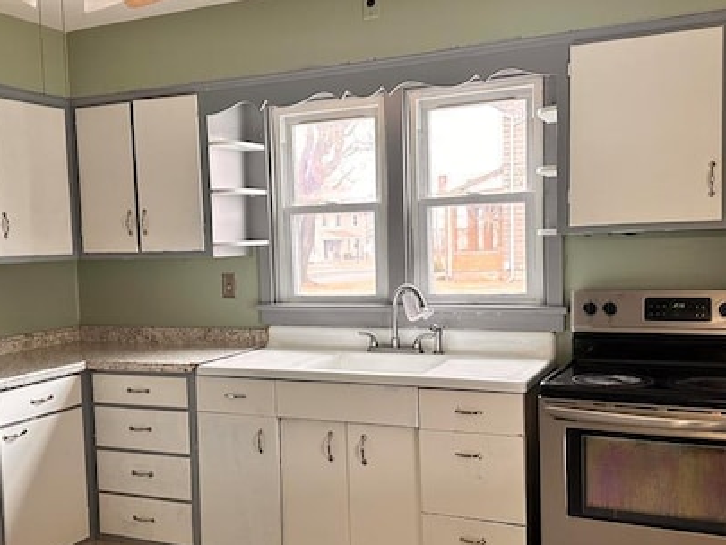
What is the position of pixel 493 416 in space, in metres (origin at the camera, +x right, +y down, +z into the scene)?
(0.44, 0.49, 2.71)

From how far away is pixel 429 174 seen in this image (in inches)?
135

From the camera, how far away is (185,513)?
3.25 m

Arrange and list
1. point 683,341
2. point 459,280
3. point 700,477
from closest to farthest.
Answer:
1. point 700,477
2. point 683,341
3. point 459,280

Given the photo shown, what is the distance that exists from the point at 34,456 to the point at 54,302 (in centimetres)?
107

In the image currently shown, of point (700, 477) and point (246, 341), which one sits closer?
point (700, 477)

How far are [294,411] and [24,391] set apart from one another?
3.54ft

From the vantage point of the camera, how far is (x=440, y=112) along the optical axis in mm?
3408

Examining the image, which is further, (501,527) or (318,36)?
(318,36)

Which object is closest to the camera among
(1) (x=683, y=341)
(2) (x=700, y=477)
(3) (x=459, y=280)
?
(2) (x=700, y=477)

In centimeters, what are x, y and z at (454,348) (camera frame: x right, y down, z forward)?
(38, 32, 331)

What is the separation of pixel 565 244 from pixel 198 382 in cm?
155

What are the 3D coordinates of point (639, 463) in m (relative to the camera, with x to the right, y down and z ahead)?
(0.86, 0.60, 2.51)

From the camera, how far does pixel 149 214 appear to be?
11.8 feet

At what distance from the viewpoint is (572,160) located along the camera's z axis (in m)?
2.86

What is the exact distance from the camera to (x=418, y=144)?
11.2ft

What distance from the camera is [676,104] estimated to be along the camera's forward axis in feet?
8.92

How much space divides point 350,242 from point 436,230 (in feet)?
1.34

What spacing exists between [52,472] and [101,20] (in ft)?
6.92

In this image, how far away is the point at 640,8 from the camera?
2.93 metres

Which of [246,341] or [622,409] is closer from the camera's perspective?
[622,409]

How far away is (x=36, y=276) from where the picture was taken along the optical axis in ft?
12.7

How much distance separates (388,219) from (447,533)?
4.39 feet
